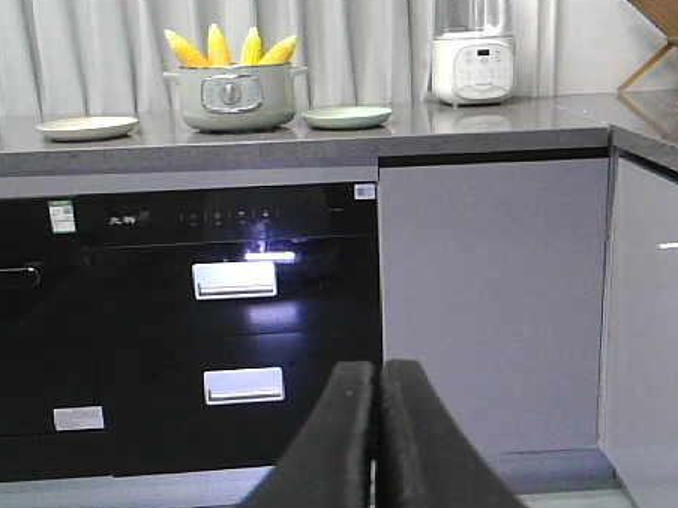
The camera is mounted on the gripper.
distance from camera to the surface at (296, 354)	1.57 meters
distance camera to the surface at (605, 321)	1.53 meters
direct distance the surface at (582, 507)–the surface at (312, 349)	0.67 meters
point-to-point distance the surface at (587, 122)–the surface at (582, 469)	0.78 meters
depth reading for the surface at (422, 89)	2.03 meters
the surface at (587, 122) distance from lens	1.48 meters
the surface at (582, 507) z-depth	1.59 meters
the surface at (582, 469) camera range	1.66 meters
